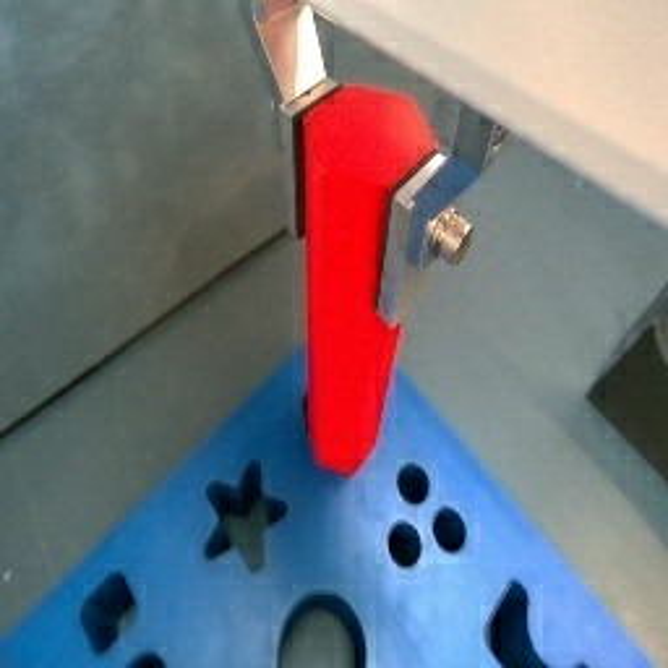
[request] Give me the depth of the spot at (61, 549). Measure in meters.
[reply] 0.253 m
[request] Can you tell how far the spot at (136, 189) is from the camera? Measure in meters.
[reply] 0.303 m
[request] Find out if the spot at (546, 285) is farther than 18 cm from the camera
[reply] Yes
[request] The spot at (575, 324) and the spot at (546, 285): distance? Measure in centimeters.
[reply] 3.6 cm
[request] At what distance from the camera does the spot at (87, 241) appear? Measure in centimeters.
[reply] 29.1 cm
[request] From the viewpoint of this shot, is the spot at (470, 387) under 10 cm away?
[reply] No
